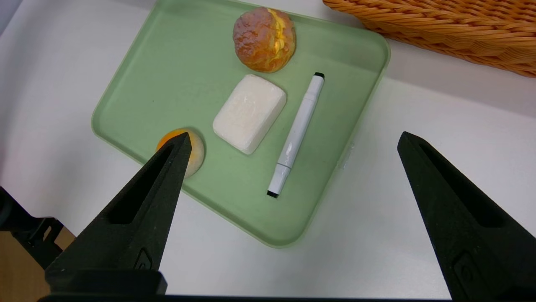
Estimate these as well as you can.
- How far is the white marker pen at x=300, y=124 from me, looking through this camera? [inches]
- 12.1 in
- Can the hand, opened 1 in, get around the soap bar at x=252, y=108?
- no
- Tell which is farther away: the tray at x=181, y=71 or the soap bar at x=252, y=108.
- the tray
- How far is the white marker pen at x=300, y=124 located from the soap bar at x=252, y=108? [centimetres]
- 5.9 cm
